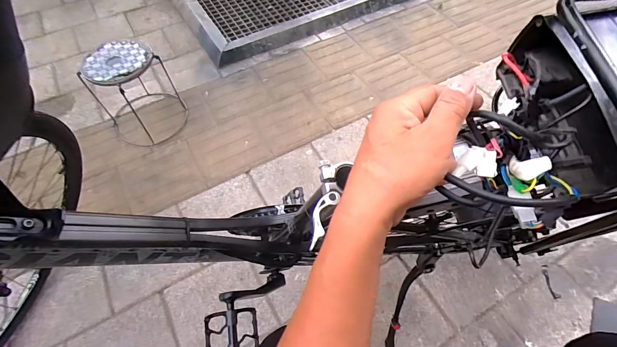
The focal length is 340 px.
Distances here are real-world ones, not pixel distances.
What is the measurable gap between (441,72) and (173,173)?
116.2 centimetres

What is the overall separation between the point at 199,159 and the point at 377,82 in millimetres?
792

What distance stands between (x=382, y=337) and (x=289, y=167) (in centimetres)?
60.1

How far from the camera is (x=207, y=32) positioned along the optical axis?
1.58 m

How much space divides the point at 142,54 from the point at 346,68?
0.80 metres

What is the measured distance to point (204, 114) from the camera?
1356mm

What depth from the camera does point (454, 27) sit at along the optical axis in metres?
1.66

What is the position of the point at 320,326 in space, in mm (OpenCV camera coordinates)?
(9, 118, 257)

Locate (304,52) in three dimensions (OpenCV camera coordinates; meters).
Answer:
(-0.017, -0.553, 1.538)

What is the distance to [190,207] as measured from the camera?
1.08m

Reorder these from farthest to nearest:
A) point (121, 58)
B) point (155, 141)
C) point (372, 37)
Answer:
point (372, 37) → point (155, 141) → point (121, 58)

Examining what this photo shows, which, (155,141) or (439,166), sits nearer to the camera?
(439,166)

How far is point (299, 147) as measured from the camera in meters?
1.22

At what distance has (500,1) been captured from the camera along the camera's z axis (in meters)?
1.78

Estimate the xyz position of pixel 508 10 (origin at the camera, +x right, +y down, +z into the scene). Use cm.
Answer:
(103.8, -84.4, 174.2)

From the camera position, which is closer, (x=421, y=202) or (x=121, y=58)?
(x=421, y=202)

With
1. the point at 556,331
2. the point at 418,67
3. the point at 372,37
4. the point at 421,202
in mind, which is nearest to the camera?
the point at 421,202

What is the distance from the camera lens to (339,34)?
1.60 metres

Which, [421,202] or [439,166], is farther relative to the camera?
[421,202]

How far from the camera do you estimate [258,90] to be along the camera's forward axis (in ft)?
4.66

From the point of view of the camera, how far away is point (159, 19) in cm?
173.0

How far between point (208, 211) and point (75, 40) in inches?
52.64

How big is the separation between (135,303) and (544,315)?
111.4 centimetres
